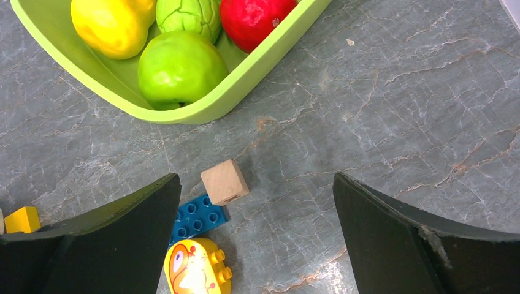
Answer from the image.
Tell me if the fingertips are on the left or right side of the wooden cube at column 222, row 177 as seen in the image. right
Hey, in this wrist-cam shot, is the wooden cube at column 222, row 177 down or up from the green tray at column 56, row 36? down
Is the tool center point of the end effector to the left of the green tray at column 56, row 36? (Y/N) N
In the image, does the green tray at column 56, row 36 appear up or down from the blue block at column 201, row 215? up
